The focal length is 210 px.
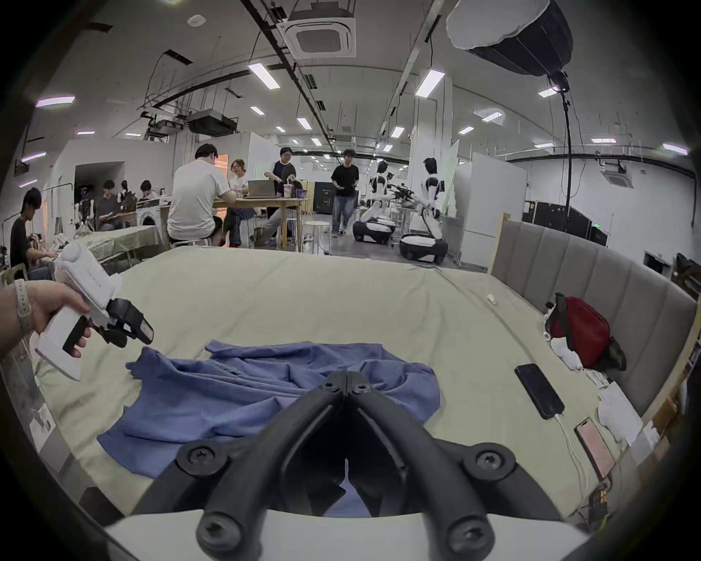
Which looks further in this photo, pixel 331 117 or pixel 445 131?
pixel 331 117

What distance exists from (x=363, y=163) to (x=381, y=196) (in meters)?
4.907

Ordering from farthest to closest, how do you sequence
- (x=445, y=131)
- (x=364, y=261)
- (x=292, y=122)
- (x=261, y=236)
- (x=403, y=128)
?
(x=292, y=122) → (x=403, y=128) → (x=445, y=131) → (x=261, y=236) → (x=364, y=261)

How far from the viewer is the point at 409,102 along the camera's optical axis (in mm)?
4731

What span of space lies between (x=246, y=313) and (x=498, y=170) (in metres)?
3.474

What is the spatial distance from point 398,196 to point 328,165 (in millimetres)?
5361

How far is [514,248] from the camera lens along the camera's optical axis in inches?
33.22

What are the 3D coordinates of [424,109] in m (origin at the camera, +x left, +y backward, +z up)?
(-2.083, -4.310, 4.833)

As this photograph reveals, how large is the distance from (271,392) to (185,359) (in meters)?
0.196

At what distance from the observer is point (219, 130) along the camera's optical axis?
15.512 ft

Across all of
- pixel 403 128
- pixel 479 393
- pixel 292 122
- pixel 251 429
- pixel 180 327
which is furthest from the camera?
pixel 292 122

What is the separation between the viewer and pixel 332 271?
2.824 feet

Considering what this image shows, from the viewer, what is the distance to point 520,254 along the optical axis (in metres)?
0.796

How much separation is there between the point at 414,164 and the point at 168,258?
5.899 m

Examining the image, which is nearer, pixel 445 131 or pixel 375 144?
pixel 445 131

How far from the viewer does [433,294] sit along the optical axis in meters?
0.731

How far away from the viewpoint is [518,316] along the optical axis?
1.961 feet

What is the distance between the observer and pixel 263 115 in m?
5.524

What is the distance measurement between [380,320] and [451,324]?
0.686 feet

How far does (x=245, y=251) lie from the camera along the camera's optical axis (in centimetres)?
102.4

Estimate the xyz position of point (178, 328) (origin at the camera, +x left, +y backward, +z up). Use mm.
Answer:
(424, -391, -117)

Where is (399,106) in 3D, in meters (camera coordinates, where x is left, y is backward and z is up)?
(-1.562, -4.986, 5.540)
